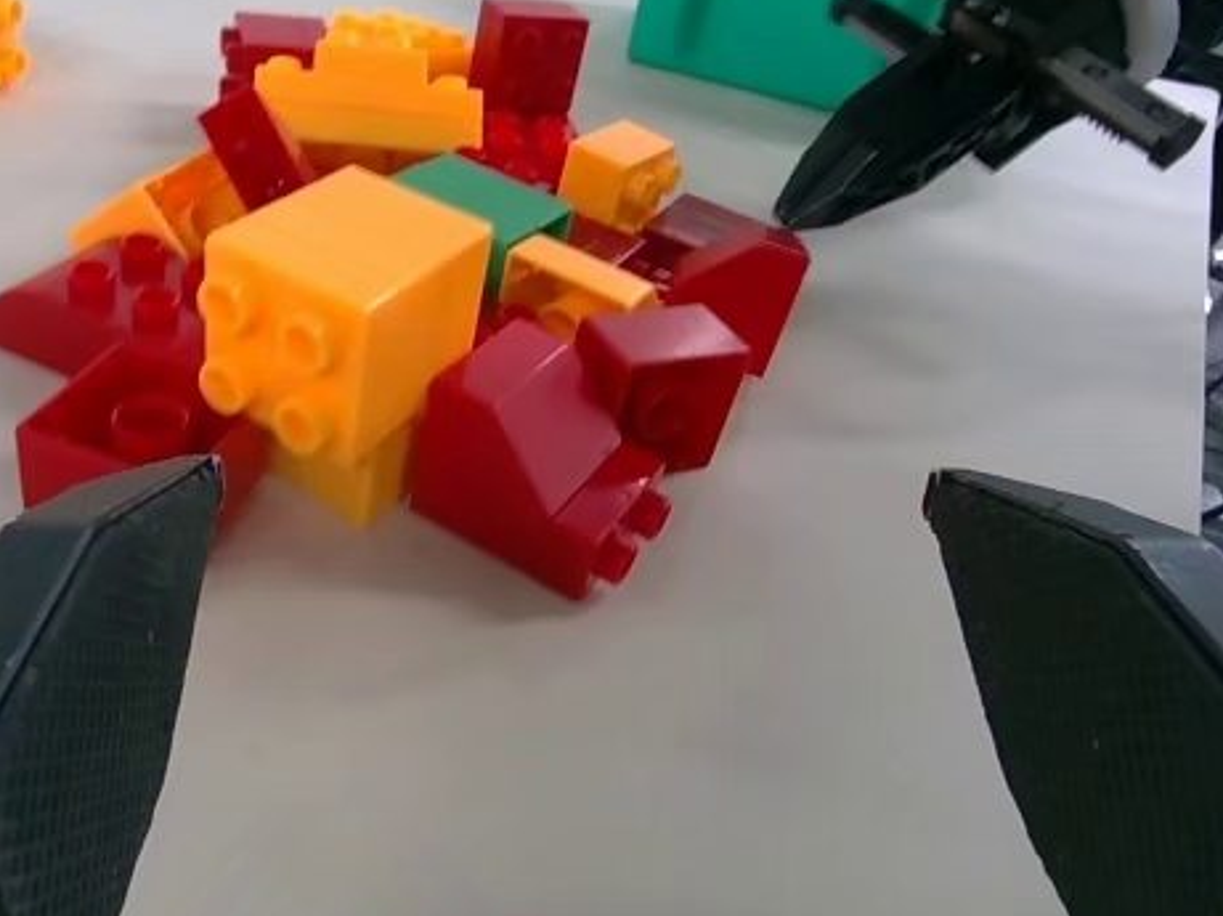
Query: From this photo, how wide is the large yellow brick near [338, 314]?
[a] 18.3 centimetres
[b] 4.6 centimetres
[c] 36.4 centimetres
[d] 9.2 centimetres
Result: b
